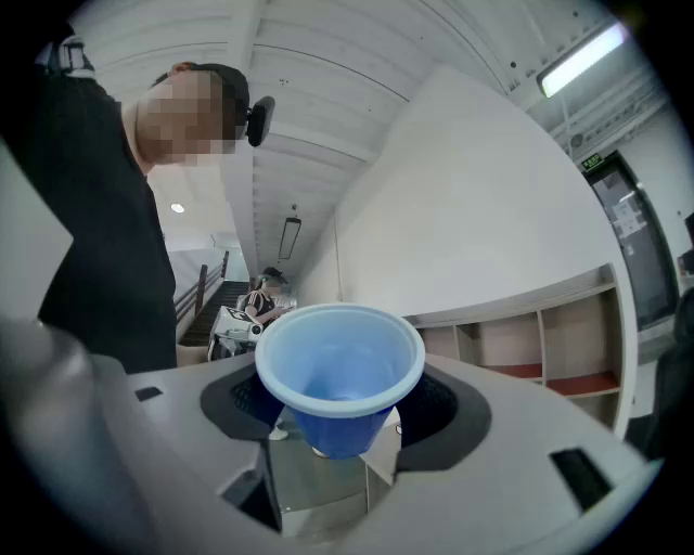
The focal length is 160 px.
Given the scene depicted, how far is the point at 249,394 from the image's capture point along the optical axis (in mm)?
54

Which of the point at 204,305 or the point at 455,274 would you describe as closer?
the point at 455,274

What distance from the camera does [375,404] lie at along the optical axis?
0.044m

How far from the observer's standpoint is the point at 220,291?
3.888 m

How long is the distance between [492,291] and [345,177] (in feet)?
5.930

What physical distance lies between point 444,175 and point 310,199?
170.1 cm

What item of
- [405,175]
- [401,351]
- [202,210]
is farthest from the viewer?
[202,210]

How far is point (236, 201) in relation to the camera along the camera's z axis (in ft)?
5.433

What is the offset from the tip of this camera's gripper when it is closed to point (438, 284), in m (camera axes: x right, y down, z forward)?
(0.482, 0.005, 0.669)

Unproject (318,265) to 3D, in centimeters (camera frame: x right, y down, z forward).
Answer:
(-47.7, -14.1, 276.3)

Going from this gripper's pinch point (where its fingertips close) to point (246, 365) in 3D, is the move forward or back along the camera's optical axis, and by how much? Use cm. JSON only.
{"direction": "back", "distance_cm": 5.1}

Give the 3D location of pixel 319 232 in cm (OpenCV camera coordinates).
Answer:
(-46.6, -70.9, 277.2)

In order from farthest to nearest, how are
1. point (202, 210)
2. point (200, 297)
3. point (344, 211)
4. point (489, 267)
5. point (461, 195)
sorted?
point (200, 297)
point (202, 210)
point (344, 211)
point (461, 195)
point (489, 267)

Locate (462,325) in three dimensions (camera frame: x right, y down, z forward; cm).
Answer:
(47.2, 21.3, 56.7)

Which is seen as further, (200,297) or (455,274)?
(200,297)

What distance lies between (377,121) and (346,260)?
1.400m

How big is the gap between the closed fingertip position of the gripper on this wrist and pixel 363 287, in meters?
1.342

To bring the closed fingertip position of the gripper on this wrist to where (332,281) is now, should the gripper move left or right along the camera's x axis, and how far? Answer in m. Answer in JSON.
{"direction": "left", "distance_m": 0.175}

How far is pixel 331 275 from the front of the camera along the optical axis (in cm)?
217.7

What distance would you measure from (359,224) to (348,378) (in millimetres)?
1589

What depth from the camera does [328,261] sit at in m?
2.338

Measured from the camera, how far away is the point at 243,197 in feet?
5.400

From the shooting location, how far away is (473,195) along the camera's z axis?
1.959 feet

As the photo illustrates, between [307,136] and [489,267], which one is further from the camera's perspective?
[307,136]

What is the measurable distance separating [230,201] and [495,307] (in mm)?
2465

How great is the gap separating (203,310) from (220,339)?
4.303 meters

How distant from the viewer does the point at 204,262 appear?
3.693m
